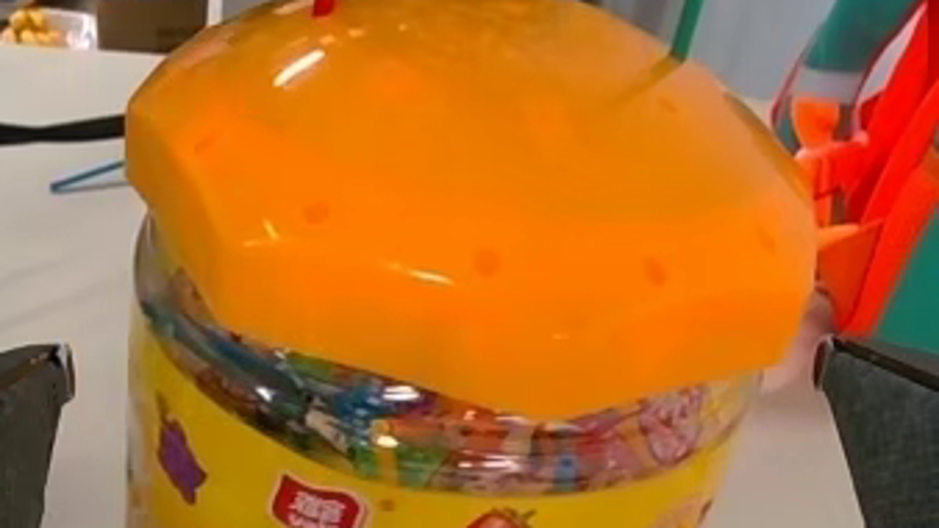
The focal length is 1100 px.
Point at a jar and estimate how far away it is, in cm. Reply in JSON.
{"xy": [431, 429], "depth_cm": 17.2}
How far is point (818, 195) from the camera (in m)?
0.50
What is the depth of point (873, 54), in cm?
50.5
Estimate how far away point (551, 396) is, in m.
0.16
